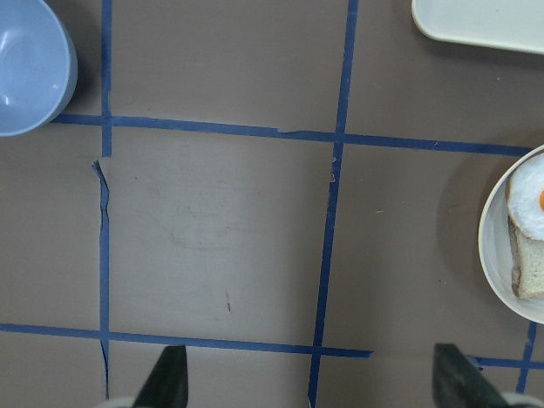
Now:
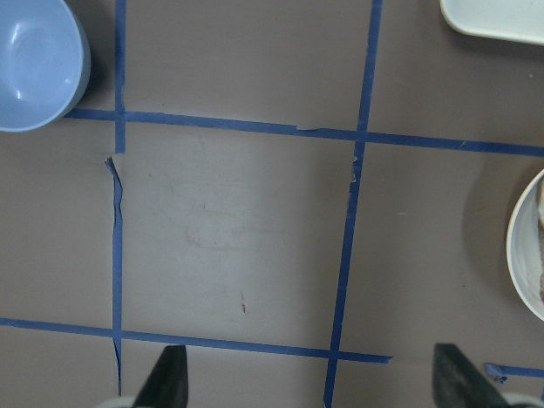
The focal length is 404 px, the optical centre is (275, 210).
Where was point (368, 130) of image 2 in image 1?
[346, 132]
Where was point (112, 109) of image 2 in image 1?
[99, 114]
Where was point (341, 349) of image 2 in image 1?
[324, 344]
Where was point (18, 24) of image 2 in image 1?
[7, 33]
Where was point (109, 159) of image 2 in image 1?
[96, 162]
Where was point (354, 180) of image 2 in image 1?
[333, 180]
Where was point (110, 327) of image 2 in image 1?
[97, 328]
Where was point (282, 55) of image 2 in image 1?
[263, 61]
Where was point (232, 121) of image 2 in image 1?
[215, 125]
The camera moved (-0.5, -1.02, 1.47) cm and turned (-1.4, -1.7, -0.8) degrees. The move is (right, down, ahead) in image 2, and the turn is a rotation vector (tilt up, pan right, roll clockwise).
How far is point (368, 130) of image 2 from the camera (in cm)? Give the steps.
Match in image 1: (346, 132)
Lens distortion: small
With the camera's turn undone = (346, 132) rotated by (1.4, 1.7, 0.8) degrees = (360, 122)
Disparity in x = 360 - 368 = -8 px, too small to triangulate
Estimated depth ≈ 39.7 cm
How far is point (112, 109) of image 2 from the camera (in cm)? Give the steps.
Match in image 1: (99, 114)
Lens distortion: small
With the camera's turn undone = (99, 114) rotated by (1.4, 1.7, 0.8) degrees = (113, 102)
Disparity in y = 102 - 109 = -7 px, too small to triangulate
Estimated depth ≈ 40.1 cm
